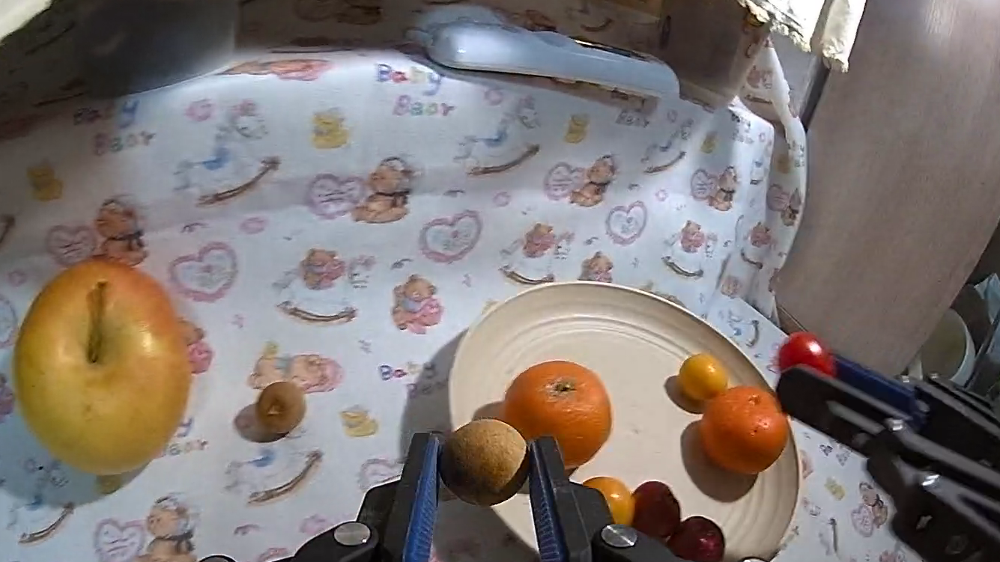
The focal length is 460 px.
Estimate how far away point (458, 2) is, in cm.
25.3
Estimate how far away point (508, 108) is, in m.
0.204
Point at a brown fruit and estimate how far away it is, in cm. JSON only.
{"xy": [483, 460], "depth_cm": 11.0}
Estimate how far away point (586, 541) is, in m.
0.075
